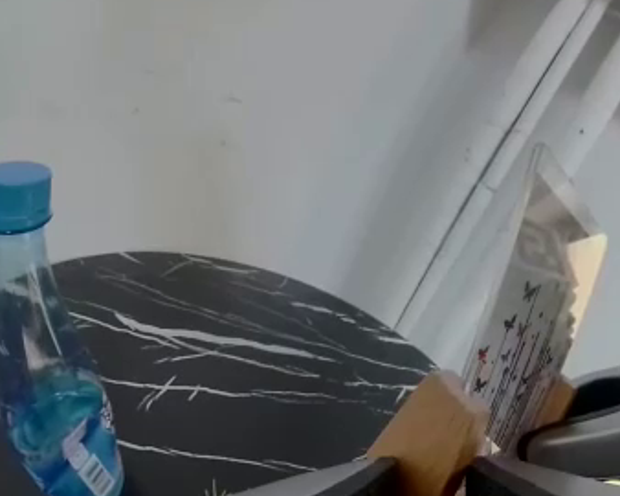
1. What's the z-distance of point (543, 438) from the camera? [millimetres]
Close to 74mm.
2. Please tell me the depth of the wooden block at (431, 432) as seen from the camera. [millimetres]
Around 77mm.
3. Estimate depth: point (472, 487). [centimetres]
It's 6.4cm away.
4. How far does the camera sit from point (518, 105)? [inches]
21.0in or so.
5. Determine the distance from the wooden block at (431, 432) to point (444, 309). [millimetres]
It's about 657mm.
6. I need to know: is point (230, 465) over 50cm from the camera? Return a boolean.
false
